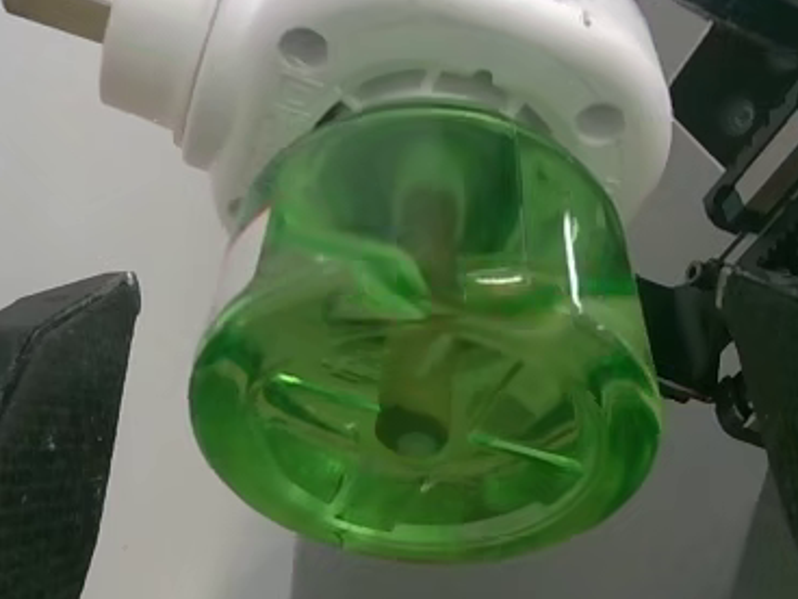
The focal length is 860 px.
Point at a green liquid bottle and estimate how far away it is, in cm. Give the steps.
Location: (421, 387)
Edge pixels: (224, 273), (661, 402)
Span in the image = √((661 − 224)² + (402 − 273)²) = 456 px
True span ≈ 5.0 cm
Distance from the camera = focal length × true span / span in the image = 860 × 5.0 / 456 = 9.4 cm
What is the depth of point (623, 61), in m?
0.103
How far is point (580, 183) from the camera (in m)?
0.100
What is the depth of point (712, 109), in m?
0.166
